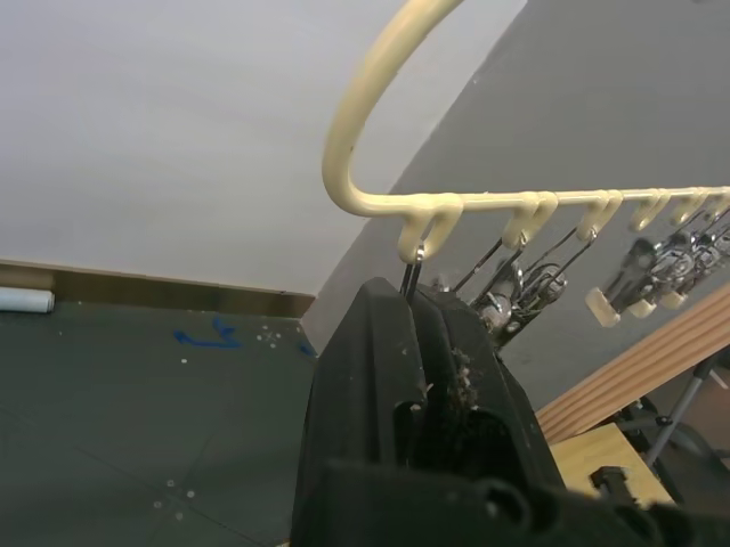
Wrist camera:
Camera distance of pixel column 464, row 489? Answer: 0.052 metres
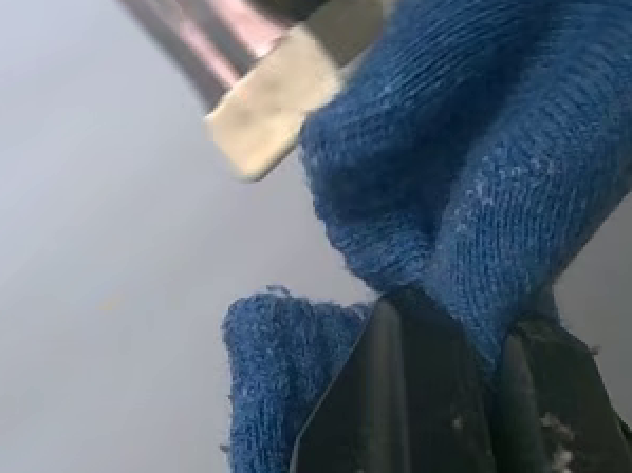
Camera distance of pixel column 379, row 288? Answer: 0.111 metres
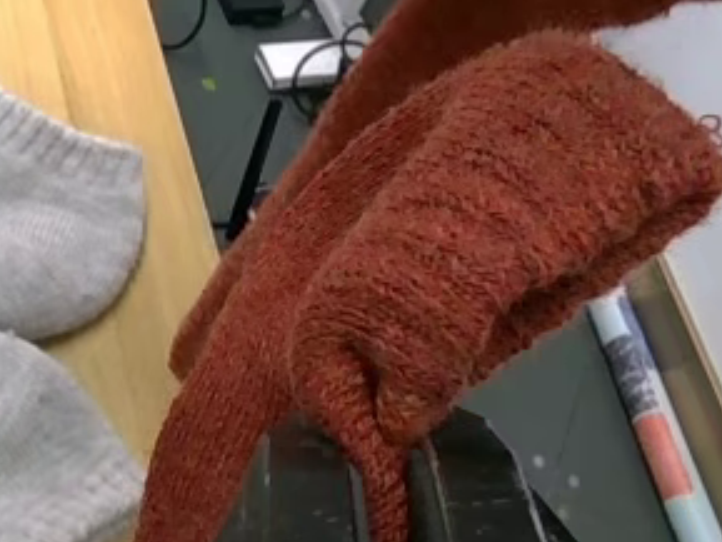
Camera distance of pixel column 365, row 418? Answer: 0.077 metres
